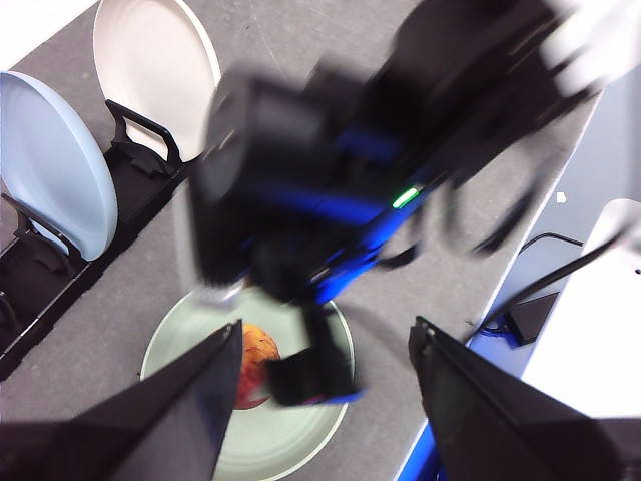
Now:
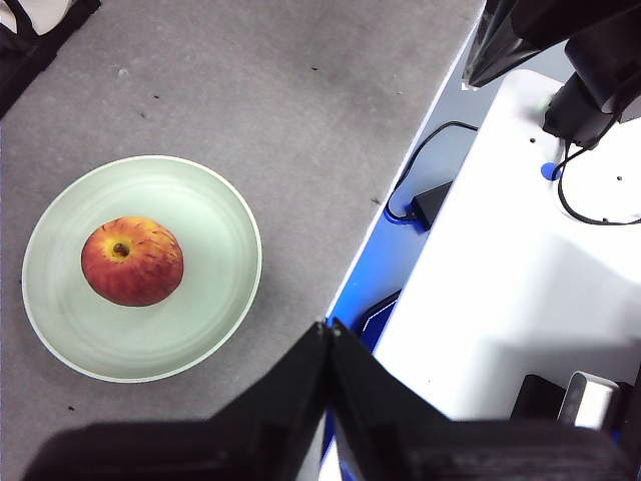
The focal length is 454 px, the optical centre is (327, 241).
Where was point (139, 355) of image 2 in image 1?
[232, 458]
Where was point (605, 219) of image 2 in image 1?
out of view
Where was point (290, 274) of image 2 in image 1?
[381, 390]
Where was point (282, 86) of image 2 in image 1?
hidden
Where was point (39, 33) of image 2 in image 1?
[183, 161]
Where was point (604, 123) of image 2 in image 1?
out of view
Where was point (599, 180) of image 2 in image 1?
out of view
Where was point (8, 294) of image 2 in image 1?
[126, 384]
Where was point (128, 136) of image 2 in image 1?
hidden
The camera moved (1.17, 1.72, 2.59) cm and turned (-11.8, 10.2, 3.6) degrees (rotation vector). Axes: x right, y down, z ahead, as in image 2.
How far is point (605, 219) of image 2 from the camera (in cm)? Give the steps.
In image 1: out of view, so can't triangulate
Depth ≈ 45.9 cm
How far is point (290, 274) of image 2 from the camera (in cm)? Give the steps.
In image 1: (381, 390)
Lens distortion: small
With the camera's turn undone = (381, 390) rotated by (11.8, -10.2, -3.6) degrees = (305, 290)
Shift in y = 290 - 274 = 16 px
Pixels from centre = 290 - 241 = 49 px
Depth = (focal length * move down - pixels from centre * move ahead) / shift = (454 * 1.72 - 49 * 2.59) / 16 = (780.88 - 126.91) / 16 = 653.97 / 16 = 40.9 cm
